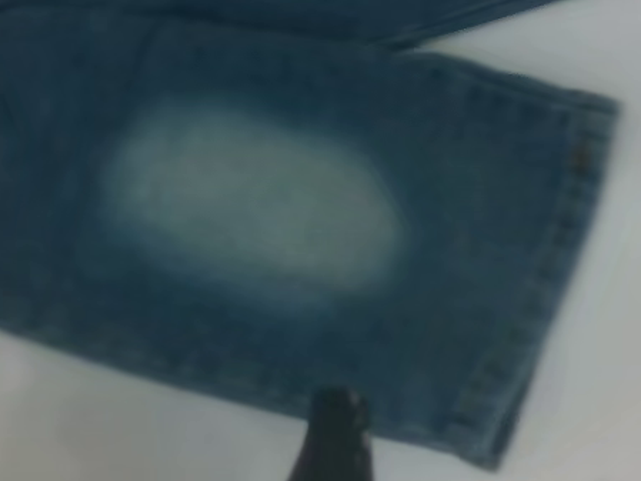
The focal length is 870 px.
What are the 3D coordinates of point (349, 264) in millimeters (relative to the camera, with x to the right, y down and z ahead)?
(15, 13, 452)

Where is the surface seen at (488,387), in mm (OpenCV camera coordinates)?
(77, 67, 407)

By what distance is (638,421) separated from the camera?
394 mm

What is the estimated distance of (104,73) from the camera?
20.47 inches

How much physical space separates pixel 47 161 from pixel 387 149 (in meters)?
0.209

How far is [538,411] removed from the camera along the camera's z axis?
40.7 cm

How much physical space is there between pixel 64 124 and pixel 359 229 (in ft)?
0.653

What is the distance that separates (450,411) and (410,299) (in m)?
0.058

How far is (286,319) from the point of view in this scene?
1.484ft

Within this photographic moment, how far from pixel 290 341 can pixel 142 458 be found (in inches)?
3.85

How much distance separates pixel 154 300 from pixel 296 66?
6.00 inches

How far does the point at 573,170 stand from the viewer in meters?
0.430

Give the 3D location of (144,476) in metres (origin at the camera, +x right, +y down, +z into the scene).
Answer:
(-0.090, 0.121, 0.446)

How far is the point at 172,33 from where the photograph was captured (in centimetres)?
51.1

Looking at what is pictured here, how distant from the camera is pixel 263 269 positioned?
18.30 inches

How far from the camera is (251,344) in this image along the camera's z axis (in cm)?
45.2

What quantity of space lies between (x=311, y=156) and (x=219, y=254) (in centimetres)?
7.4

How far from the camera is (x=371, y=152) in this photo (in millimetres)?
464
